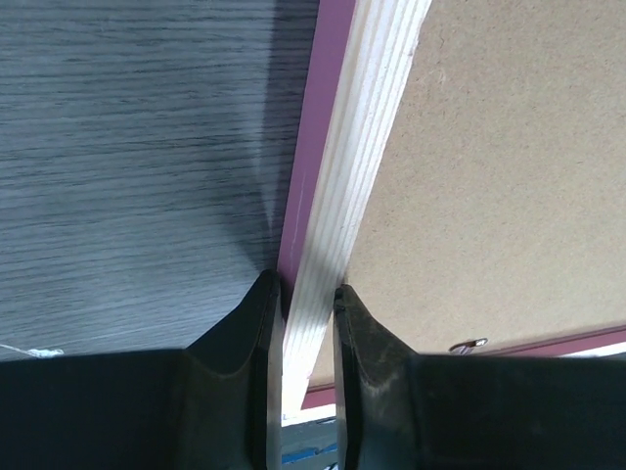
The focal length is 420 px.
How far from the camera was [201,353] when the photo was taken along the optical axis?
7.9 cm

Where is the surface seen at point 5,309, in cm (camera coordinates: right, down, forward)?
(-9.5, 2.3, 13.1)

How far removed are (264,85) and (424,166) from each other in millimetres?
57

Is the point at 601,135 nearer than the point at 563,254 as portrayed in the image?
Yes

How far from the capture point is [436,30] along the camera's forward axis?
3.96 inches

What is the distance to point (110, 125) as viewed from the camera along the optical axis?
0.100 metres

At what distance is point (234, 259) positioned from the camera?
0.143 metres

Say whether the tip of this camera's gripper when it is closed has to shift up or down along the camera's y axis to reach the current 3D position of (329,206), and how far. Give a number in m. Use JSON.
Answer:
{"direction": "up", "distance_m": 0.026}

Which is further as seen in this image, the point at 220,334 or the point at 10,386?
the point at 220,334

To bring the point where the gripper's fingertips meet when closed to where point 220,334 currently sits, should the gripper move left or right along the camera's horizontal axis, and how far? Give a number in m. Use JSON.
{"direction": "left", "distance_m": 0.020}

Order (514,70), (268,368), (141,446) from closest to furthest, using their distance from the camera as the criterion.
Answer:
(141,446), (268,368), (514,70)

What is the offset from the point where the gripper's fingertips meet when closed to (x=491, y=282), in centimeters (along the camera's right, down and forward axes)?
(8.2, 0.3, 4.2)

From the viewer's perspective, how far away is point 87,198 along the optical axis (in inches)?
4.38

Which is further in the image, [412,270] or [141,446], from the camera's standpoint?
[412,270]

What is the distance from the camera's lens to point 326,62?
0.096 m

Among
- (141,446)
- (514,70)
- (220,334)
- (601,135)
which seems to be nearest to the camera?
(141,446)

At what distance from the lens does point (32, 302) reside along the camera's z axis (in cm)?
13.2

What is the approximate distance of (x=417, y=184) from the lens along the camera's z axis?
13.5 cm

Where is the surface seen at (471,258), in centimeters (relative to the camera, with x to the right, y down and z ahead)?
(6.6, 1.0, 17.3)

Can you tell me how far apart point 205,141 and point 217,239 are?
0.118 ft

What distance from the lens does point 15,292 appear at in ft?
0.418

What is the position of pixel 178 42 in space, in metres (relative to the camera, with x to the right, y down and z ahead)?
(-0.029, -0.041, 0.091)

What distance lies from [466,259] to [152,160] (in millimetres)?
127

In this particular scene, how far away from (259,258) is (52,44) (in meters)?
0.083

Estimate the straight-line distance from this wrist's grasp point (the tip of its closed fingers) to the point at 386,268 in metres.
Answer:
0.033

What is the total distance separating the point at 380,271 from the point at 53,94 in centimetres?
11.9

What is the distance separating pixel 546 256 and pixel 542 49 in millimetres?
106
